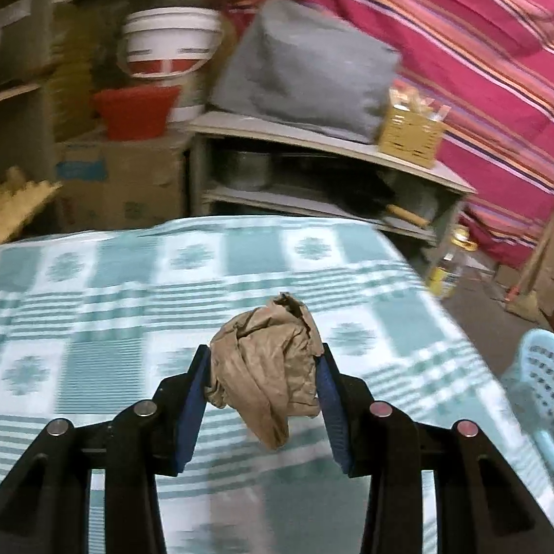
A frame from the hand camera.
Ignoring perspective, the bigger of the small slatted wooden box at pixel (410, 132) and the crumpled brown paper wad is the small slatted wooden box.
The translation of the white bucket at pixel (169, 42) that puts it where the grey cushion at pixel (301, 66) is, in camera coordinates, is 35 centimetres right, 12 centimetres down and 0 centimetres back.
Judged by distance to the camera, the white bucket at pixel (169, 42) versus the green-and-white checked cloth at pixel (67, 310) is farther.
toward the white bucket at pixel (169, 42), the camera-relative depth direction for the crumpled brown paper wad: farther
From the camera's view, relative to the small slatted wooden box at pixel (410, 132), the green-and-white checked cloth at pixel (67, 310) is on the left.
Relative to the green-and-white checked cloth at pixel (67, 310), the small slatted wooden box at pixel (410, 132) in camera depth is farther.
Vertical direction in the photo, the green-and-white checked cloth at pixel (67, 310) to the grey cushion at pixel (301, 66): up.
